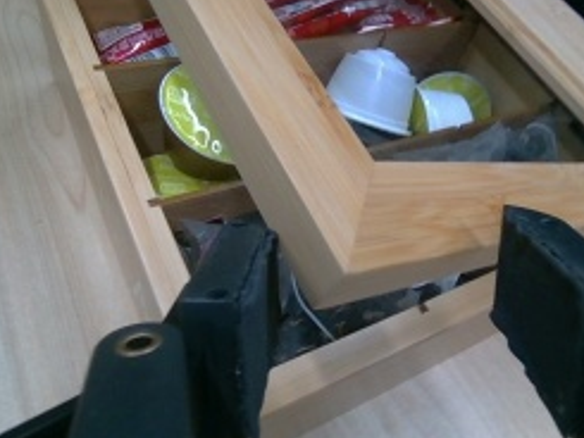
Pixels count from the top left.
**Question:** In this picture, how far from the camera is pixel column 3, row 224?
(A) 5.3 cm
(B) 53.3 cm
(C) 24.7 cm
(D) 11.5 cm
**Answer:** C

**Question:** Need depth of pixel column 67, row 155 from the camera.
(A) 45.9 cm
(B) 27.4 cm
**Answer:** B

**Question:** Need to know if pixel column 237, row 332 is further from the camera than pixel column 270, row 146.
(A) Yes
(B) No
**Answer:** B

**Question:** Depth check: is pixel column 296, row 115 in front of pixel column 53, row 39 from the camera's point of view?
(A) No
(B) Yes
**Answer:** B

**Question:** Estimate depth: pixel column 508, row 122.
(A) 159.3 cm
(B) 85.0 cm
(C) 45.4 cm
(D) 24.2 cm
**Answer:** D

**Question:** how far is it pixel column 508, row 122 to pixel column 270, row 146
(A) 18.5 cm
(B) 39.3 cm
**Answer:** A

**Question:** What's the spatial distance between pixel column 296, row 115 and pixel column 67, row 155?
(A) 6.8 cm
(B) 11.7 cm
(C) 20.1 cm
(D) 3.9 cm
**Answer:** C

